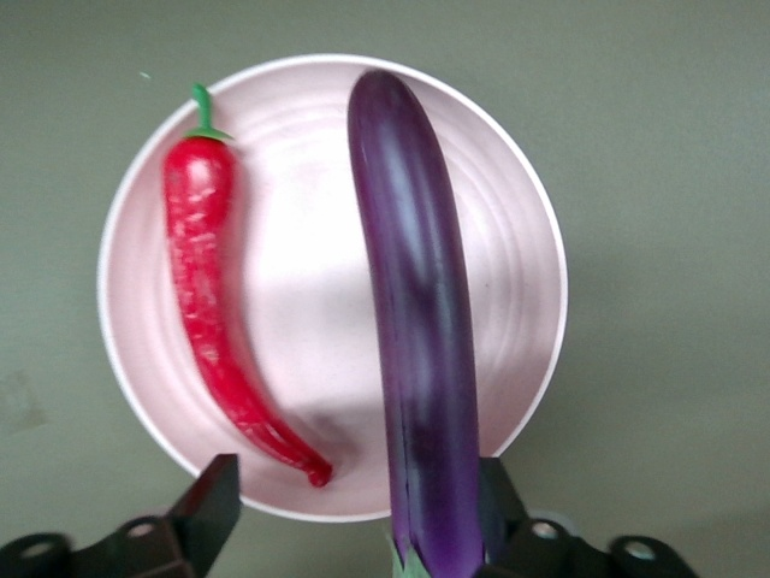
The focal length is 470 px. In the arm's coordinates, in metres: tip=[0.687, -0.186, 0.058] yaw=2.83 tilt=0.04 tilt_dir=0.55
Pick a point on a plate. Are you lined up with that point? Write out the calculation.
Plate: pixel (308, 304)
Going straight down, the gripper lands at: (370, 411)
Offset right in the image ≈ -0.027 m
Offset up in the image ≈ 0.052 m
Image right, in the arm's axes = (cos(yaw), sin(yaw)) = (cos(2.83), sin(2.83)) = (-0.952, 0.307)
Image up, in the arm's axes = (-sin(yaw), cos(yaw)) = (-0.307, -0.952)
Move = offset right · image right + offset up · image up = -0.027 · (-0.952, 0.307) + 0.052 · (-0.307, -0.952) = (0.010, -0.058) m
Goal = tip + move = (0.687, -0.186) + (0.010, -0.058) = (0.697, -0.244) m
Length of the move = √(0.010² + (-0.058)²) = 0.059 m
Lined up (within 0.02 m)? 0.059 ≥ 0.02, so no
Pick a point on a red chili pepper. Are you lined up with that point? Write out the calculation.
Red chili pepper: pixel (201, 193)
Going straight down, the gripper lands at: (370, 411)
Offset right in the image ≈ -0.064 m
Offset up in the image ≈ 0.101 m
Image right, in the arm's axes = (cos(yaw), sin(yaw)) = (cos(2.83), sin(2.83)) = (-0.952, 0.307)
Image up, in the arm's axes = (-sin(yaw), cos(yaw)) = (-0.307, -0.952)
Move = offset right · image right + offset up · image up = -0.064 · (-0.952, 0.307) + 0.101 · (-0.307, -0.952) = (0.030, -0.116) m
Goal = tip + move = (0.687, -0.186) + (0.030, -0.116) = (0.717, -0.302) m
Length of the move = √(0.030² + (-0.116)²) = 0.120 m
Lined up (within 0.02 m)? 0.120 ≥ 0.02, so no
